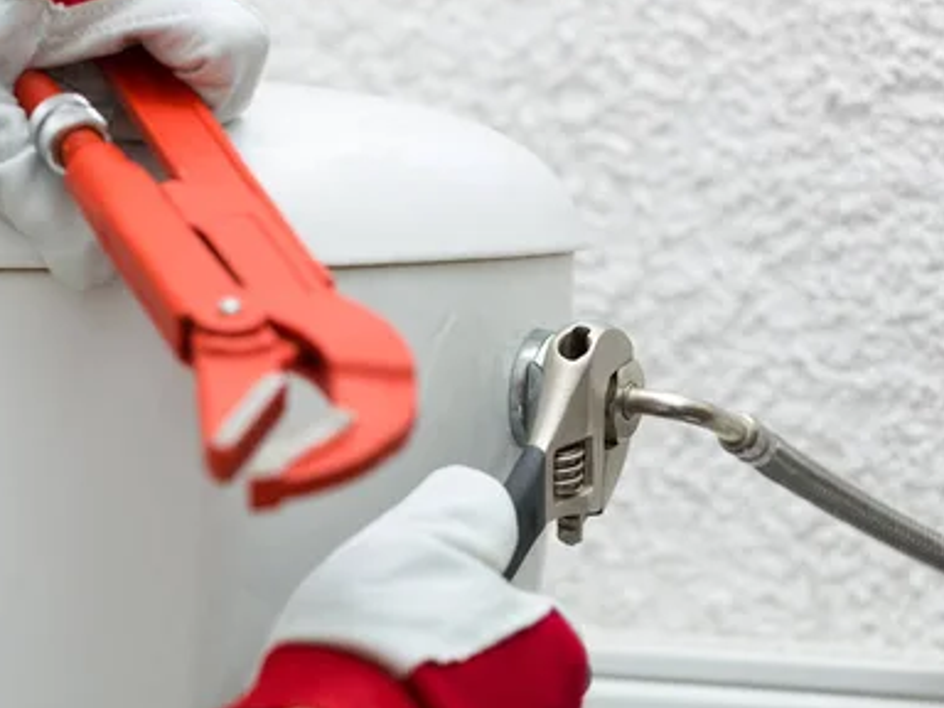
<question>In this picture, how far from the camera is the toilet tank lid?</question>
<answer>1167 millimetres.</answer>
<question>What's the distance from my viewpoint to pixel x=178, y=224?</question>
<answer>1064 millimetres.</answer>
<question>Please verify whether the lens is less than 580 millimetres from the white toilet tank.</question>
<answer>No.</answer>
